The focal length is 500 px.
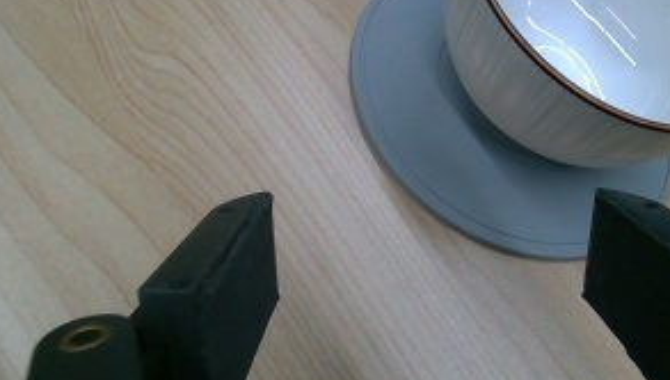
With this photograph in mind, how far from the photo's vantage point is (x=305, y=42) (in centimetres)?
21.3

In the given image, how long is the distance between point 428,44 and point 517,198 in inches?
3.12

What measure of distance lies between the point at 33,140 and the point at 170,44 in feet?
0.19

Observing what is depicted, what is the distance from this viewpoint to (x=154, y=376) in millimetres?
70

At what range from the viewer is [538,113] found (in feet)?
0.49

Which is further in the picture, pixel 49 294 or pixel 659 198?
pixel 659 198

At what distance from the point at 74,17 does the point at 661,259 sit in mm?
209

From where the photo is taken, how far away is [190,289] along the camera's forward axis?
6.7 centimetres

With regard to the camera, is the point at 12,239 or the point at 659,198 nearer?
the point at 12,239

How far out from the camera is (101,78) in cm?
18.9

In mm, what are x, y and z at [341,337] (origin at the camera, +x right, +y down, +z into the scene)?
(3, 48, 164)

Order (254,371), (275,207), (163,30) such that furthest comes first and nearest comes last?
(163,30), (275,207), (254,371)

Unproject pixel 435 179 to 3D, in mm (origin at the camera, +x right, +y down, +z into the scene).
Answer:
(40, -4, 191)

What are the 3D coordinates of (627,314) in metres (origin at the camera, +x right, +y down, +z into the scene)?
(0.051, 0.022, 0.081)

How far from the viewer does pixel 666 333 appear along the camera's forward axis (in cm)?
7.1

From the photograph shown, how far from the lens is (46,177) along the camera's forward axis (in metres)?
0.17

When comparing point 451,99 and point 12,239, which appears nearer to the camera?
point 12,239

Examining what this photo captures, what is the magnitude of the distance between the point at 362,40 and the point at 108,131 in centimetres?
10.5

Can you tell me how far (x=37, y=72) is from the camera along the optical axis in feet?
0.61

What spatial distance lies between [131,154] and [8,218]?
0.131 ft

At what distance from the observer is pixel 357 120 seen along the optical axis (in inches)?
7.88

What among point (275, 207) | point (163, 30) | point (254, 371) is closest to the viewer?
point (254, 371)

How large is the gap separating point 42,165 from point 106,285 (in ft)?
0.15
